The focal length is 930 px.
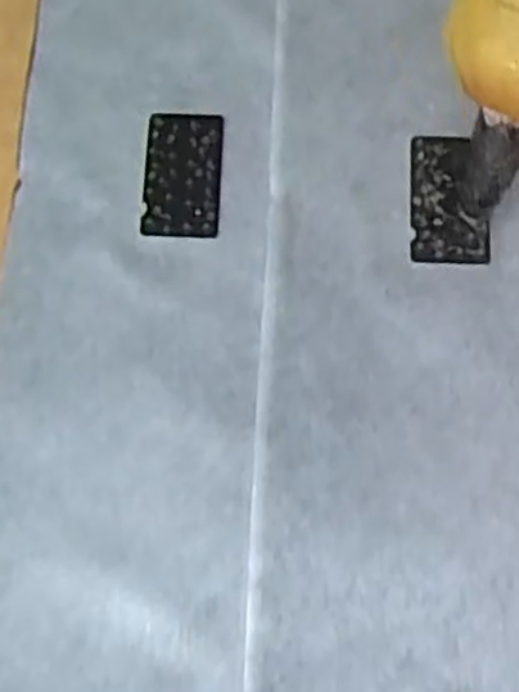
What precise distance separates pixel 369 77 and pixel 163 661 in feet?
0.413

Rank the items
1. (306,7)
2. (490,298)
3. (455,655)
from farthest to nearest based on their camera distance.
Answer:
(306,7) → (490,298) → (455,655)

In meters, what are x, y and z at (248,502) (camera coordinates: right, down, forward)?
(-0.002, 0.029, 0.173)

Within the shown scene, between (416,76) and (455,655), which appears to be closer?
(455,655)

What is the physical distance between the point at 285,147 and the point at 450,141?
3.5 centimetres

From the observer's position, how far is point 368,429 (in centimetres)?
17.6

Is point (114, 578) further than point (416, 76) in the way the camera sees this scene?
No

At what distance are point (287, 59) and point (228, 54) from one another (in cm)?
1.3

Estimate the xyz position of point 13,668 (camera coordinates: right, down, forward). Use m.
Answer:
(-0.043, 0.056, 0.165)

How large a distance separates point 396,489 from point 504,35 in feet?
0.272

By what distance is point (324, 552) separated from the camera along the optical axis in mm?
169

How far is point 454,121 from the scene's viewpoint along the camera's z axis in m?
0.195

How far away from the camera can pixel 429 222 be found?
18.6cm

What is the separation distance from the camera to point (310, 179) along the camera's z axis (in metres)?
0.194

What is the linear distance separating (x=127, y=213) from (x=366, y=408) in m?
0.064

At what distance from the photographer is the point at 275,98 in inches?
7.87

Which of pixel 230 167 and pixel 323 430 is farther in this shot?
pixel 230 167

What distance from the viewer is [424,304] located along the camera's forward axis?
0.183 meters

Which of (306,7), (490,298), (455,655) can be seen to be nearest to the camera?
(455,655)

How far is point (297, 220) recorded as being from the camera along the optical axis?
0.191 meters

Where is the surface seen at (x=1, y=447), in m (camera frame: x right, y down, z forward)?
(-0.048, 0.019, 0.177)

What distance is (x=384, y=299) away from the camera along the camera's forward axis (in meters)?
0.184

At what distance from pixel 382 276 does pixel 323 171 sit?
0.027 m
